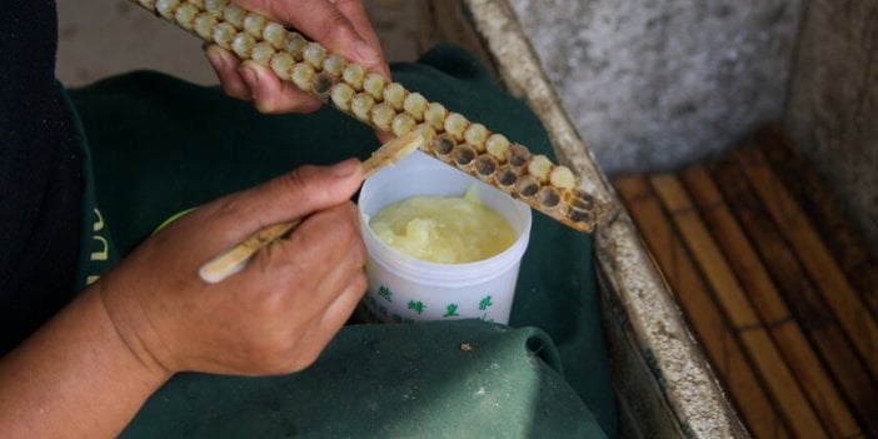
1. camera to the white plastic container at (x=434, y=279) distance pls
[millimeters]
Roughly 784 millimeters.
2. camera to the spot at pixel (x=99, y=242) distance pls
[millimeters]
Roughly 815 millimeters.
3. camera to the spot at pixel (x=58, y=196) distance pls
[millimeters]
Roughly 776 millimeters.
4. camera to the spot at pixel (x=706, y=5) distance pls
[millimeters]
Roughly 1111 millimeters.
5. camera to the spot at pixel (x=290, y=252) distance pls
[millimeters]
Roughly 676 millimeters.
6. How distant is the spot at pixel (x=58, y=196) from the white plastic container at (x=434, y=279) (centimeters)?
Roughly 17.4 centimeters.
